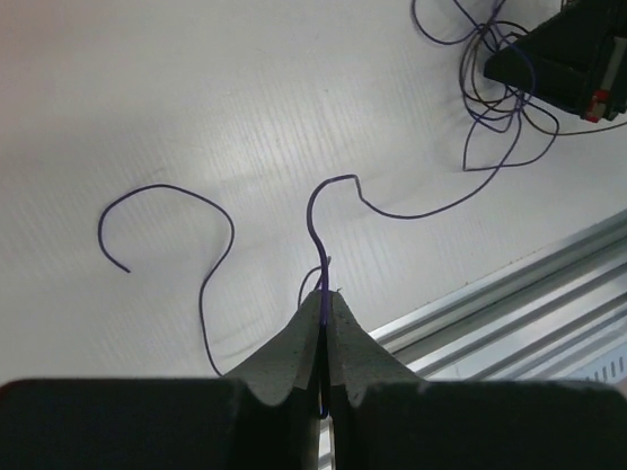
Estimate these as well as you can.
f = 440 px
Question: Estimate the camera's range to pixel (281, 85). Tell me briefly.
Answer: Pixel (281, 85) appears at a camera distance of 29.0 centimeters.

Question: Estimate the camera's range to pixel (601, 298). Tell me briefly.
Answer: Pixel (601, 298) appears at a camera distance of 40.5 centimeters.

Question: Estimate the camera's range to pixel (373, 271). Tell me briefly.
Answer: Pixel (373, 271) appears at a camera distance of 32.8 centimeters.

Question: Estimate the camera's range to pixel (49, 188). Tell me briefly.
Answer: Pixel (49, 188) appears at a camera distance of 25.8 centimeters.

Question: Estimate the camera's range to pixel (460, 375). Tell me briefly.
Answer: Pixel (460, 375) appears at a camera distance of 36.8 centimeters.

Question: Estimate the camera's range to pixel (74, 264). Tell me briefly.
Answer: Pixel (74, 264) appears at a camera distance of 26.7 centimeters.

